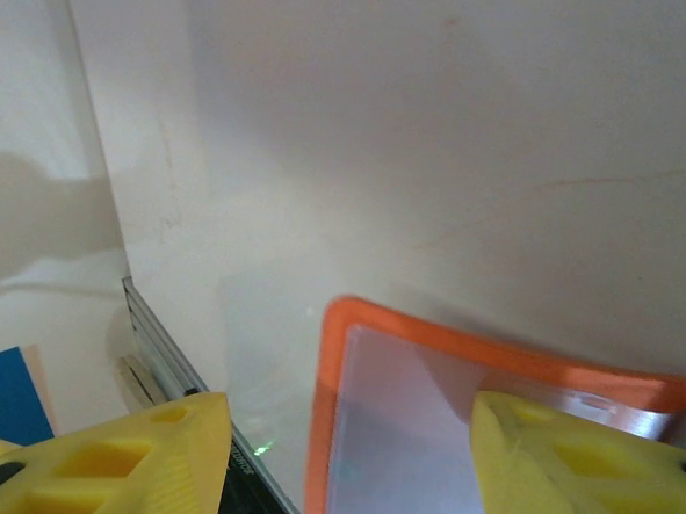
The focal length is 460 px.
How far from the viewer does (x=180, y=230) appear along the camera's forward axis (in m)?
0.324

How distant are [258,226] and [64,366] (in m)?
0.490

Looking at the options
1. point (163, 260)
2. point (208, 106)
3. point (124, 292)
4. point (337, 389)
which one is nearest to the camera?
point (337, 389)

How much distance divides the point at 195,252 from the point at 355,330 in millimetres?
175

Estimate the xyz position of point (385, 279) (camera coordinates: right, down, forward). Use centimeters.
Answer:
(1.4, 0.7, 15.3)

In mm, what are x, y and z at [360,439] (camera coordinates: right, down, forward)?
(7, 73, 184)

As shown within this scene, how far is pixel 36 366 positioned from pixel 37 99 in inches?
12.26

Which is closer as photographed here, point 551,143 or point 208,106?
point 551,143

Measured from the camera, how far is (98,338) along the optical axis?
587 mm

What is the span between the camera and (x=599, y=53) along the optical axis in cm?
8.3

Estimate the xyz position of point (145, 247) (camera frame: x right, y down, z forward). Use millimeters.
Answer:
(-185, -9, 427)

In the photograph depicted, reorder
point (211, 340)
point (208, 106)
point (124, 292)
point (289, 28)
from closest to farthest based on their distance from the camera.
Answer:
point (289, 28) < point (208, 106) < point (211, 340) < point (124, 292)

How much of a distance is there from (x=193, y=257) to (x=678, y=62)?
11.48 inches

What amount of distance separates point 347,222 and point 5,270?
492mm

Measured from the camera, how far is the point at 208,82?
0.719 ft

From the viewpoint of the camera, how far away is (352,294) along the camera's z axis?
17.2 centimetres

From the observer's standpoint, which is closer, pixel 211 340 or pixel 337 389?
pixel 337 389

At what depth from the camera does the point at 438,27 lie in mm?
109

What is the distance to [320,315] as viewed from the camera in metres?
0.194

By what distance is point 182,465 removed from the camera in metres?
0.071

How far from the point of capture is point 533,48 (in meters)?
0.092

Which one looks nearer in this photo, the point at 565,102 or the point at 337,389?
the point at 565,102

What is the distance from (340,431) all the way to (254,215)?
0.347 feet
